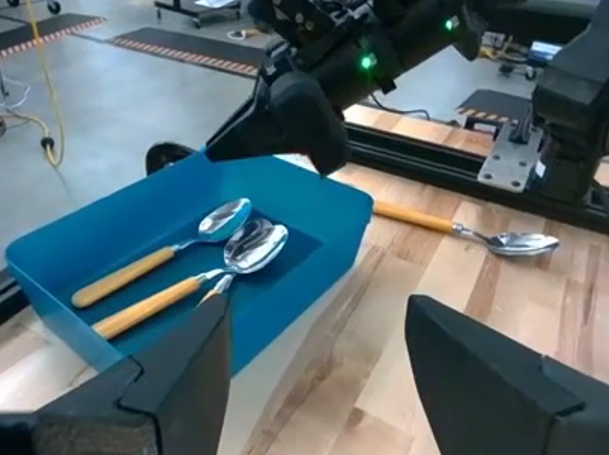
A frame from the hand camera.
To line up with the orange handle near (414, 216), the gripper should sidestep right.
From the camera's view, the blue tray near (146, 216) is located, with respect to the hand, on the left.
